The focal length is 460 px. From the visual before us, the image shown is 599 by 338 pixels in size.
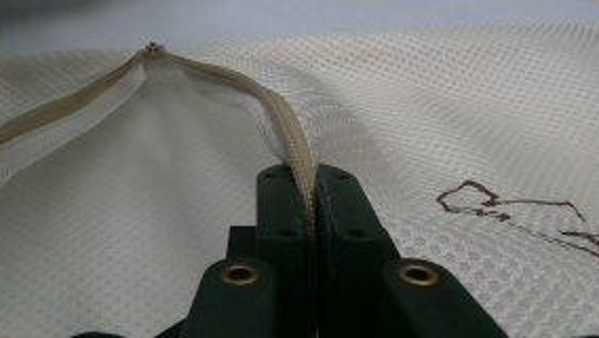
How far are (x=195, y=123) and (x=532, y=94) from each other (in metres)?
0.18

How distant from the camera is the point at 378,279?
0.07 meters

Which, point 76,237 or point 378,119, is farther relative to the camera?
point 378,119

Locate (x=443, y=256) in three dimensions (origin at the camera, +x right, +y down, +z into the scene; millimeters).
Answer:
(49, 30, 160)

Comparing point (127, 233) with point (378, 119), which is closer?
point (127, 233)

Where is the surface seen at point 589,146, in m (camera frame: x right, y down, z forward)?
(0.142, -0.011, 0.237)

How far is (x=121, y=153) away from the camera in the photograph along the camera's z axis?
0.627ft

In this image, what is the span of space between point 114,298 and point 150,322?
0.02 meters

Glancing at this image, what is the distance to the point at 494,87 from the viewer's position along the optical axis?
255 millimetres

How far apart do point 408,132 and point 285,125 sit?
11.5cm

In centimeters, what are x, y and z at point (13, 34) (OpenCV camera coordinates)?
(-16.6, -7.8, 25.4)

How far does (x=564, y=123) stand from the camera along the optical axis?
24.4 centimetres

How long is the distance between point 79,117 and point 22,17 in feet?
0.40

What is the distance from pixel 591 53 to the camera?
0.28 metres

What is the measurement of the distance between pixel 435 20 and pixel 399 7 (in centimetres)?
2.6

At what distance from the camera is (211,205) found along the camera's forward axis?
17.5 centimetres

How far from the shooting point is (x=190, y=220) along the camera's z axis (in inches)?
6.74

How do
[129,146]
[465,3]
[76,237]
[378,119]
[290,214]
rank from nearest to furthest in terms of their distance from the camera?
[290,214] → [76,237] → [129,146] → [378,119] → [465,3]

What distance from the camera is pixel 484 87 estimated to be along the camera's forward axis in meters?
0.25

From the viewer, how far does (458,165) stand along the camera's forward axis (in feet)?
0.71

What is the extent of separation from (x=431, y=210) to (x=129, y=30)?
0.654 ft

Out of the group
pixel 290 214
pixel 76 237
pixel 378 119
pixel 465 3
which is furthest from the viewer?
pixel 465 3

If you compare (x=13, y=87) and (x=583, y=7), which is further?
(x=583, y=7)
